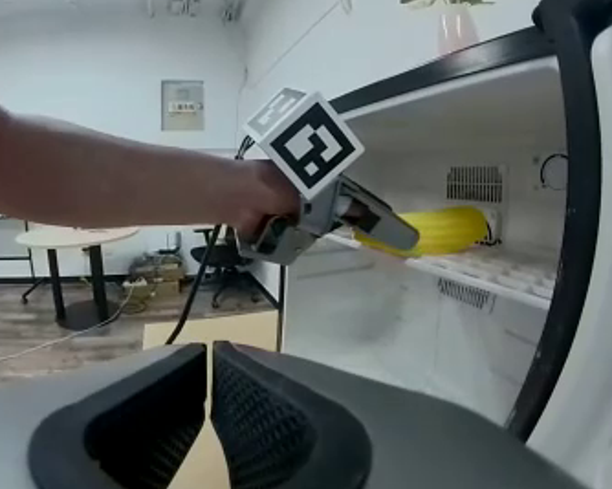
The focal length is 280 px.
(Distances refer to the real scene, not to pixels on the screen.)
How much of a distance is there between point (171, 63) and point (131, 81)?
0.48 metres

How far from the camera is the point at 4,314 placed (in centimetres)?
145.6

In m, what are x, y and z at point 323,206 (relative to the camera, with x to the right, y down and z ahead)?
(0.016, -0.033, 0.246)

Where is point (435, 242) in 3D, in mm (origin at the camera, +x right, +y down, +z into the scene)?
(143, 0, 316)

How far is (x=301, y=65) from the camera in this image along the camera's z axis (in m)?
1.73

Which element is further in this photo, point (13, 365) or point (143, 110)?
point (143, 110)

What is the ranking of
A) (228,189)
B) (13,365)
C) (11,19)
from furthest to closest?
(11,19)
(13,365)
(228,189)

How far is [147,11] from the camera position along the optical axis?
1968 millimetres

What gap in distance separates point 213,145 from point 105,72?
4.622 feet

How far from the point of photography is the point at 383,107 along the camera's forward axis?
265 mm

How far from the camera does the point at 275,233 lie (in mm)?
276

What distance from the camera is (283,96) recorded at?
0.777ft

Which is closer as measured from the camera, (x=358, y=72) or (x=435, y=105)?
(x=435, y=105)

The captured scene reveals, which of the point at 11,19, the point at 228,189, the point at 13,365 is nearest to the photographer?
the point at 228,189

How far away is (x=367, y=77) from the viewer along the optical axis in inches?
49.51

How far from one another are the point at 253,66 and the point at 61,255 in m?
2.85

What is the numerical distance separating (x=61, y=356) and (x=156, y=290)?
1.16 meters

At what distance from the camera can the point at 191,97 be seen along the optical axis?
244.9 cm

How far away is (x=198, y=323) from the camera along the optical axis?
0.71 meters

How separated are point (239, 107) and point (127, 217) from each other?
2.98 meters

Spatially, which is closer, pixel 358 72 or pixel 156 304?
pixel 358 72

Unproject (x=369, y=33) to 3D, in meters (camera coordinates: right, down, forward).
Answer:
(0.374, -0.989, 1.171)

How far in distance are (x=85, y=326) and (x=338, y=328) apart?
2.09m
